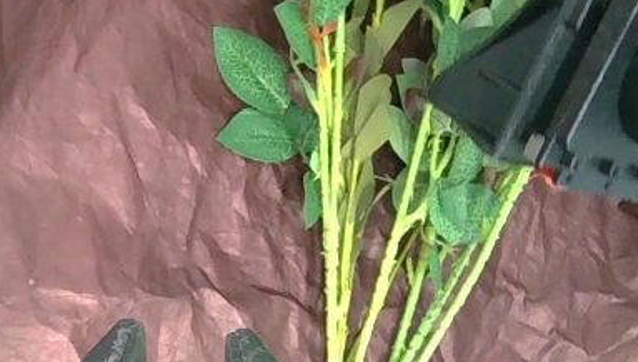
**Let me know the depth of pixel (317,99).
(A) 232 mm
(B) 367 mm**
B

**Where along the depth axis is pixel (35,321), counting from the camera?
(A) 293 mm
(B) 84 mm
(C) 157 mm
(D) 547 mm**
A

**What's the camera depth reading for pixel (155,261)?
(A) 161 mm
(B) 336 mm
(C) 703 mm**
B

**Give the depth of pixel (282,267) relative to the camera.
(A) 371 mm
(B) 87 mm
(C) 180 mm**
A

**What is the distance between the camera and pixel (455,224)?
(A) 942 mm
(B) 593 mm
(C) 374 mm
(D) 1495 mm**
C

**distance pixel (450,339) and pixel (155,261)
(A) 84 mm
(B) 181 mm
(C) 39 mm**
B

